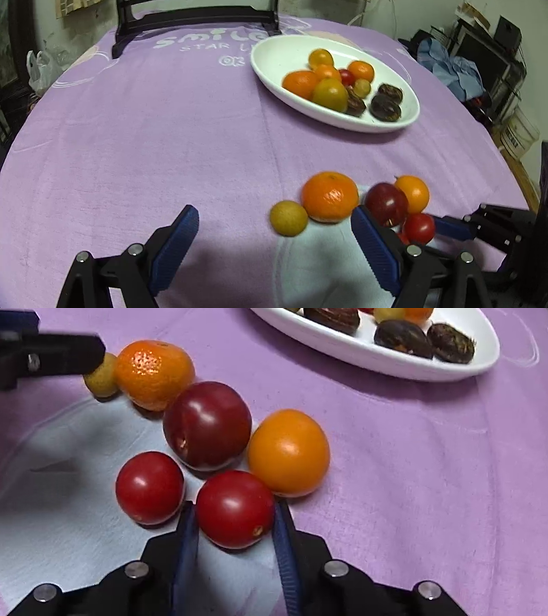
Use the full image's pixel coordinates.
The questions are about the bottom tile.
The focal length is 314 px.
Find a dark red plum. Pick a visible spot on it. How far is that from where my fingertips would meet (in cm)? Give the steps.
Where the fingertips would meet: at (240, 518), depth: about 12.9 cm
Dark red plum: at (206, 424), depth: about 12.3 cm
Forward = object depth - fingertip depth = 12.3 - 12.9 = -0.6 cm
Right of the fingertips: about -1.3 cm
Down from the fingertips: about -3.9 cm
Straight-line distance = sqrt(forward^2 + right^2 + down^2) = sqrt((-0.6)^2 + (-1.3)^2 + (-3.9)^2) = 4.2 cm
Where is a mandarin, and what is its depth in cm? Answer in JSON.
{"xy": [154, 374], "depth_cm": 14.6}
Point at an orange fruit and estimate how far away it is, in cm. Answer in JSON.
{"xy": [288, 452], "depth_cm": 12.0}
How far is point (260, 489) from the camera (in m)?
0.114
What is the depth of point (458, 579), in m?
0.107
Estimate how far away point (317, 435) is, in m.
0.124
